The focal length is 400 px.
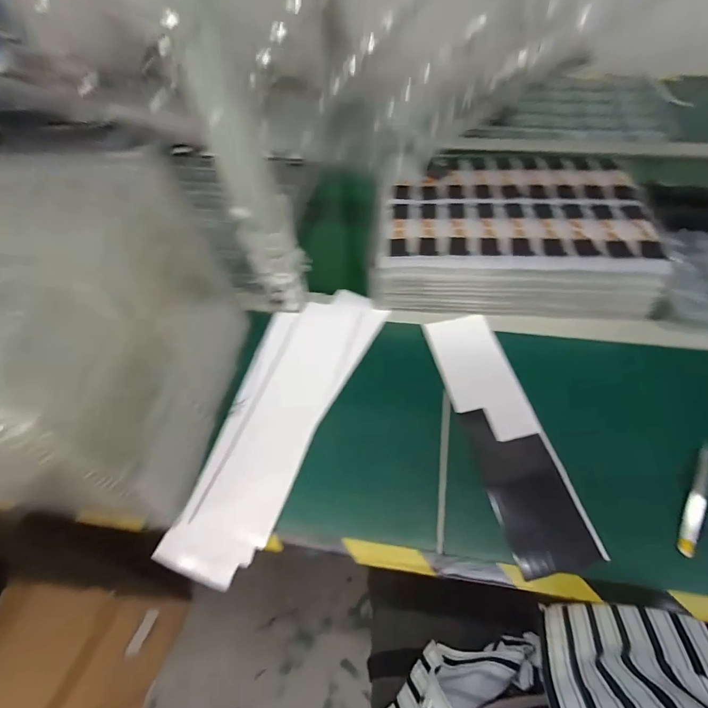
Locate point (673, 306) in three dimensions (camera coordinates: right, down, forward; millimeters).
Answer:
(410, -61, 492)

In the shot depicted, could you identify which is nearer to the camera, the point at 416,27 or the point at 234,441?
the point at 234,441

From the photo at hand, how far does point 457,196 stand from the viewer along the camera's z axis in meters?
0.569

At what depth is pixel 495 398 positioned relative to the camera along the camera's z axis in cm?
45.3

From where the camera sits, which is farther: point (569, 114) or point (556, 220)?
point (569, 114)

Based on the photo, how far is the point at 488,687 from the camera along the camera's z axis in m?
0.349

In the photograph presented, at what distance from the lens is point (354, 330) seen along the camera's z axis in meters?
0.535

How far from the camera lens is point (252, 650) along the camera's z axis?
0.951 metres

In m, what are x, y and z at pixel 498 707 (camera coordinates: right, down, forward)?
(0.126, 0.307, 0.332)

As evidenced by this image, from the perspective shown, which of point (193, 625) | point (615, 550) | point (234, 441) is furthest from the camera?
point (193, 625)

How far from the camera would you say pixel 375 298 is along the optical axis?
54.5 cm

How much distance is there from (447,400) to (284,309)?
0.258m

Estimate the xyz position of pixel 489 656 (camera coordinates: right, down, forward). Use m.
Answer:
(0.132, 0.294, 0.373)

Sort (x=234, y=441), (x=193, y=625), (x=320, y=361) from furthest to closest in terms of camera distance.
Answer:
1. (x=193, y=625)
2. (x=320, y=361)
3. (x=234, y=441)

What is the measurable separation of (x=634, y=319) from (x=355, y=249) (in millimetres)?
453

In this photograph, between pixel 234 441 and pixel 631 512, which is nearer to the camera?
pixel 234 441

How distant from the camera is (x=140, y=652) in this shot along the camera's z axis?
849 millimetres

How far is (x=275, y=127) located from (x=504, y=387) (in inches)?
19.67

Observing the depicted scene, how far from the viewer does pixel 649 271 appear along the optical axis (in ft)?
1.557

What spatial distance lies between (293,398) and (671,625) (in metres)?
0.401

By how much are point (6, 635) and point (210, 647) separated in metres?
0.521

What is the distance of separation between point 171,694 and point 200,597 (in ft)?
0.667

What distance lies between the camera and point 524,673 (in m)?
0.356
